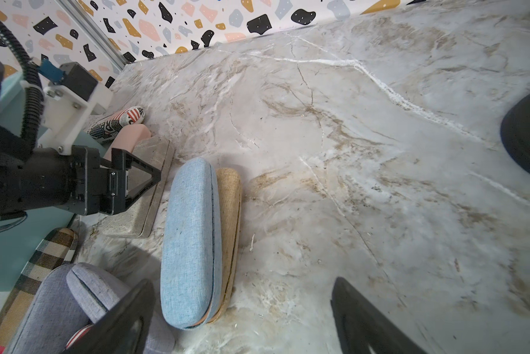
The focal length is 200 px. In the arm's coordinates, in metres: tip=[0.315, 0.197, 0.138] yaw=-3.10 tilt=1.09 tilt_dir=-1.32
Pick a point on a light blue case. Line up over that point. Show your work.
Light blue case: pixel (191, 261)
Where the gripper would land: (290, 304)
Error right in the image ~ -0.070 m
Error up in the image ~ 0.027 m
Image right, in the arm's axes = (cos(yaw), sin(yaw)) = (cos(-3.10), sin(-3.10)) = (-0.999, -0.042)
Image up, in the arm's axes = (-sin(yaw), cos(yaw)) = (0.042, -0.999)
Move = error right * image right + error up * image up = -0.070 * (-0.999, -0.042) + 0.027 * (0.042, -0.999) = (0.071, -0.024) m
Target = tip + move = (0.315, 0.197) + (0.071, -0.024) = (0.386, 0.173) m
Length of the move = sqrt(0.071**2 + (-0.024)**2) = 0.075 m
Already lined up (within 0.02 m)? 0.075 >= 0.02, so no
